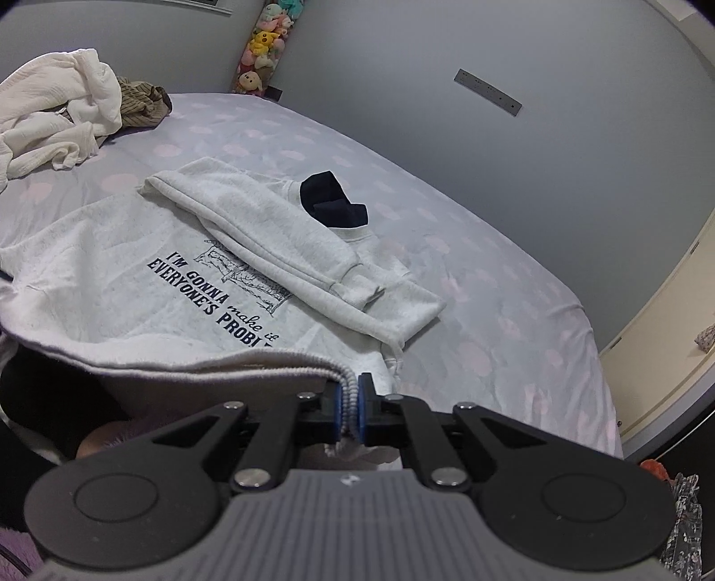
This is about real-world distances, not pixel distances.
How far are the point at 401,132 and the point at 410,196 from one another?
1.023 m

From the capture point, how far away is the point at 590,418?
56.8 centimetres

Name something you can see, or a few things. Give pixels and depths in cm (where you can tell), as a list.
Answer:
- light grey sweatshirt [134, 277]: 34.7 cm
- grey wall [514, 148]: 159.6 cm
- bed [492, 291]: 76.4 cm
- ribbed bottom hem [286, 364]
- white garment [58, 121]
- chest [237, 281]: 42.9 cm

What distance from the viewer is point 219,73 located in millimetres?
1628

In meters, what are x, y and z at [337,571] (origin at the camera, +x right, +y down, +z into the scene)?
(-0.003, 0.037, 0.036)

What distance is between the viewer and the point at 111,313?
298 millimetres

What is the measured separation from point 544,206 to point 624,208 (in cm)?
56.5

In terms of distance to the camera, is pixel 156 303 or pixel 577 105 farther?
pixel 577 105

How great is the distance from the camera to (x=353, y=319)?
0.440 m

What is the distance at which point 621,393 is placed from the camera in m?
1.512

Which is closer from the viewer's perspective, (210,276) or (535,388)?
(210,276)

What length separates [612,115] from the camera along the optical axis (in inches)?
50.74

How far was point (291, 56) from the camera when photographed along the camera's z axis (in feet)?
5.610

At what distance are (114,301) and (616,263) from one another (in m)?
2.373

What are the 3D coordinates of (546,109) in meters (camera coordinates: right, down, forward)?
(1.055, -1.091, 1.432)

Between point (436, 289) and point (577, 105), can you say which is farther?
point (577, 105)

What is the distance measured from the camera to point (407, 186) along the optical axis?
1.054 meters

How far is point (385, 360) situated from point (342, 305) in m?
0.093
